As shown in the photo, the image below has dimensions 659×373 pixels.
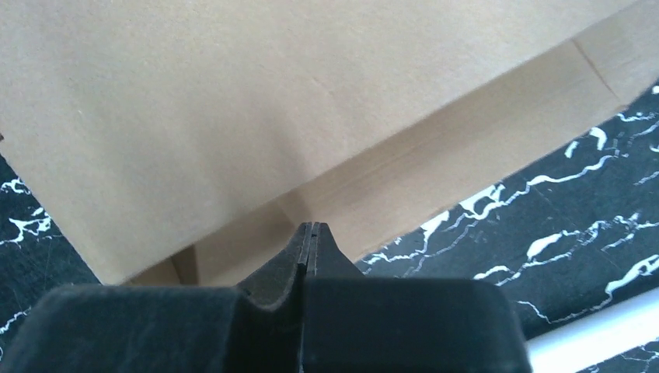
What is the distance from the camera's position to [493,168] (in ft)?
0.657

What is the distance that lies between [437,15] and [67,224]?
15.0 centimetres

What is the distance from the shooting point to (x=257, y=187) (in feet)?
0.401

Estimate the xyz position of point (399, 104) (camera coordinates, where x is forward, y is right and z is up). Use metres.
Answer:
(0.125, 0.026, 0.032)

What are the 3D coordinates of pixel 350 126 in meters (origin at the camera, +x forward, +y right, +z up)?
(0.124, 0.008, 0.023)

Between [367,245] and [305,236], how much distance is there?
0.273 ft

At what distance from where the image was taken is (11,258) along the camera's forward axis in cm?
17.4

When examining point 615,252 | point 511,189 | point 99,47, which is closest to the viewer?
point 99,47

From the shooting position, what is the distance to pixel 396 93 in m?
0.124

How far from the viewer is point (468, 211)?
0.209 meters

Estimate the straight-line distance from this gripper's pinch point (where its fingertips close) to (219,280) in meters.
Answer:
0.073

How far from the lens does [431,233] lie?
0.208 meters

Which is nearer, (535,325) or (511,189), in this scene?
(511,189)

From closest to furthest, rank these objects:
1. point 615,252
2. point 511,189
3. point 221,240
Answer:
1. point 221,240
2. point 511,189
3. point 615,252

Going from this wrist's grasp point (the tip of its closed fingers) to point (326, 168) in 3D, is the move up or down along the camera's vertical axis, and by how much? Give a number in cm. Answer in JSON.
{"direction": "up", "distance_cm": 2.6}

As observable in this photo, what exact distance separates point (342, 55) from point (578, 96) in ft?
0.545

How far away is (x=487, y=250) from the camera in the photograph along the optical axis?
216 mm

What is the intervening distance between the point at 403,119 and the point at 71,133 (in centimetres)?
11.4

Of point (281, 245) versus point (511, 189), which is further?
point (511, 189)

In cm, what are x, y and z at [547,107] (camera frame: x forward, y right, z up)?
(19.8, 12.9, 4.9)

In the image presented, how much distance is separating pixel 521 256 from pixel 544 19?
151 mm

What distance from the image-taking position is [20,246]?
0.568 ft

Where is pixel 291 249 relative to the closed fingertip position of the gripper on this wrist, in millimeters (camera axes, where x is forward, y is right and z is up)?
(-41, -4, -1)

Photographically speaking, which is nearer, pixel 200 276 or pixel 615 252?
pixel 200 276

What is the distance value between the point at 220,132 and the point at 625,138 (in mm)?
251

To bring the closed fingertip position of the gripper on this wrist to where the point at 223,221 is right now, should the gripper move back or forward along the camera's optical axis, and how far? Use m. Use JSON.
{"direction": "back", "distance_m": 0.026}

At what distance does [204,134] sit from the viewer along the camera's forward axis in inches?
4.58
